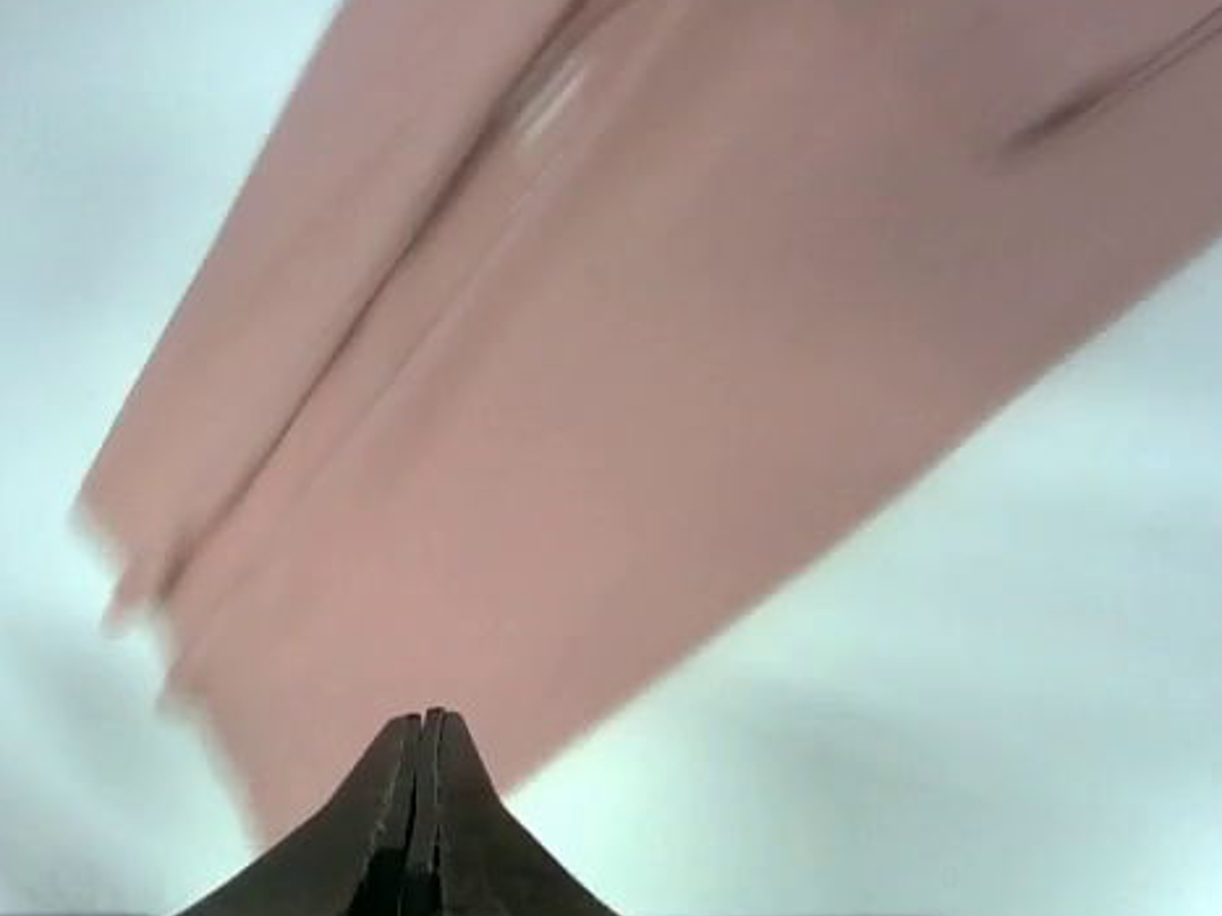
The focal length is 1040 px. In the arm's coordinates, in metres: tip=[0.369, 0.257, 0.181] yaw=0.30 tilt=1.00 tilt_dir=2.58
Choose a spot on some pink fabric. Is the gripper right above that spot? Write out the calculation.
Pink fabric: at (611, 278)
Spot straight below the gripper: (880, 596)
Offset right in the picture ≈ -0.080 m
Offset up in the picture ≈ 0.083 m
Picture right, in the arm's axes = (cos(yaw), sin(yaw)) = (cos(0.30), sin(0.30)) = (0.955, 0.296)
Picture up, in the arm's axes = (-sin(yaw), cos(yaw)) = (-0.296, 0.955)
Move = offset right × picture right + offset up × picture up = -0.080 × (0.955, 0.296) + 0.083 × (-0.296, 0.955) = (-0.101, 0.056) m
Goal = tip + move = (0.369, 0.257) + (-0.101, 0.056) = (0.268, 0.313) m
Length of the move = √((-0.101)² + 0.056²) = 0.115 m
Lined up (within 0.02 m)? 0.115 ≥ 0.02, so no
